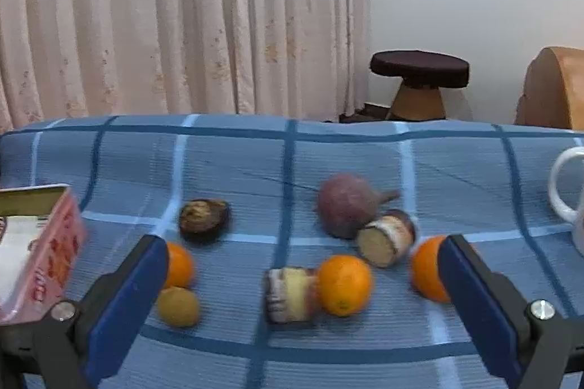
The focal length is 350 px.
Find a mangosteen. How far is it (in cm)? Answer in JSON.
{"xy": [204, 220], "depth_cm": 25.4}
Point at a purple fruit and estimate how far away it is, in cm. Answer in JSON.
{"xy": [348, 211], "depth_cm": 24.0}
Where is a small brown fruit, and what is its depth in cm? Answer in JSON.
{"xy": [179, 307], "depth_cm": 17.7}
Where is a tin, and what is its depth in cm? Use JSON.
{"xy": [50, 259], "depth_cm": 18.7}
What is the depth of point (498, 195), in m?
0.27
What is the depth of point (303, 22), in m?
1.88
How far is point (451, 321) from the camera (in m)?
0.18
